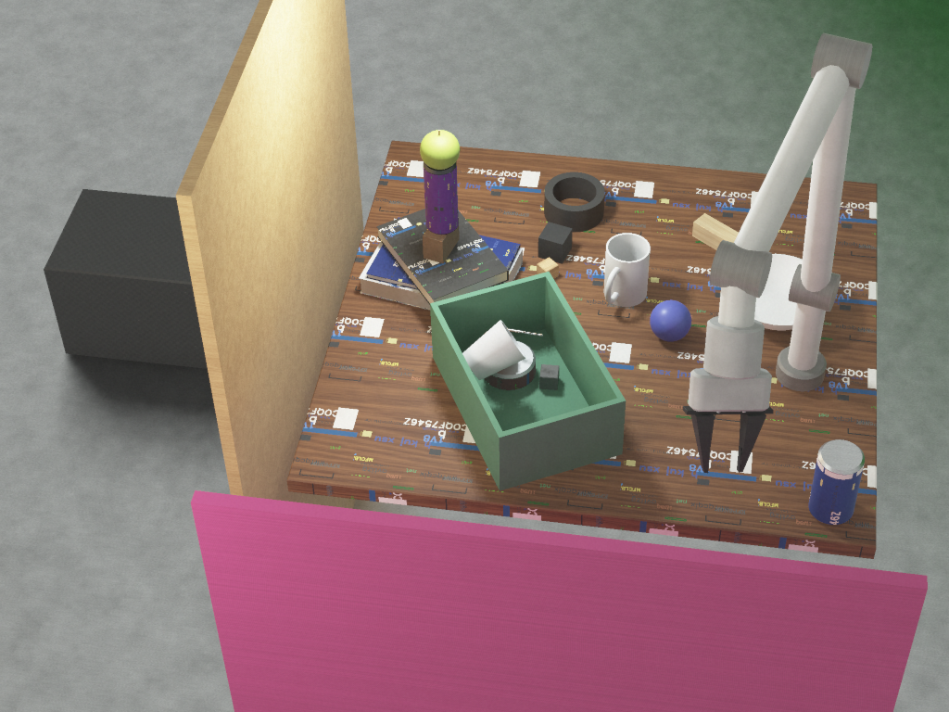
The cube at [549, 377] to the block at [548, 267], how far?
Just about 0.8 ft.
how much further back is point [4, 347] compared to the block at [548, 267]
Estimated 3.3 ft.
Along the viewing direction, how far away is the cup at [493, 351]?
The camera is 8.7 ft from the cup at [493, 351].
Which is closer to where the photo was taken from, the mug at [626, 270] or point [357, 241]?
Closer: the mug at [626, 270]
Depth to point [497, 92], please.
14.9 ft or so.
Which one is closer to the lens, the cube at [549, 377] or point [919, 695], in this image?
It's the cube at [549, 377].
